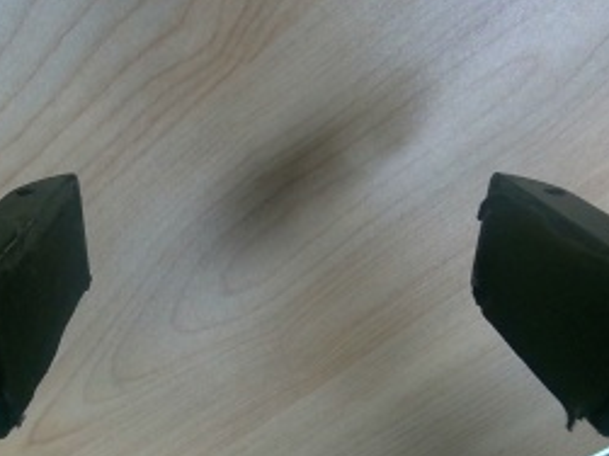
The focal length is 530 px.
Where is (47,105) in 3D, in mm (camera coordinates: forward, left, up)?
(135, 70, 33)

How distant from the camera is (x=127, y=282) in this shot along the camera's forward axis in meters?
0.157

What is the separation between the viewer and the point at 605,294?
0.258 feet

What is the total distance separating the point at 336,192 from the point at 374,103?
0.086 feet

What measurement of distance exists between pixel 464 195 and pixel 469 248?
1.7 centimetres

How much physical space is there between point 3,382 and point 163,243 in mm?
84

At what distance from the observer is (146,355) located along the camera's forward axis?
16.8 cm

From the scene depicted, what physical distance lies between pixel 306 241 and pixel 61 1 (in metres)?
0.091

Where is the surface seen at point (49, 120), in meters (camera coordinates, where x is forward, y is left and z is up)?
(0.137, 0.070, 0.030)

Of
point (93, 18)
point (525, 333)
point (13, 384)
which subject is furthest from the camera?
point (93, 18)

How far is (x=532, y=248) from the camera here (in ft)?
0.307

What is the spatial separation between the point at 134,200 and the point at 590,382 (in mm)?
115

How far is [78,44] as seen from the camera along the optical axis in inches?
5.10

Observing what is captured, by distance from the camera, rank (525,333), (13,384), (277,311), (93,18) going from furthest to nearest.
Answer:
(277,311)
(93,18)
(525,333)
(13,384)

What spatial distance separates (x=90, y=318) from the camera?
16.2 centimetres

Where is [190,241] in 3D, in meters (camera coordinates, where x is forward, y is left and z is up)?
(0.152, 0.034, -0.004)

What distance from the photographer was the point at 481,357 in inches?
6.79

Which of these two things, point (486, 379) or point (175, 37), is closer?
point (175, 37)

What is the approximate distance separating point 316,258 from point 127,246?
0.056 metres

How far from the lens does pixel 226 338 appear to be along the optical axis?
0.545ft

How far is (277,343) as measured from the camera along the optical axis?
0.168m

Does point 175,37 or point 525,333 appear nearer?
point 525,333

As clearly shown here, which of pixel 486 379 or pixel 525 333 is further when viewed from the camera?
pixel 486 379
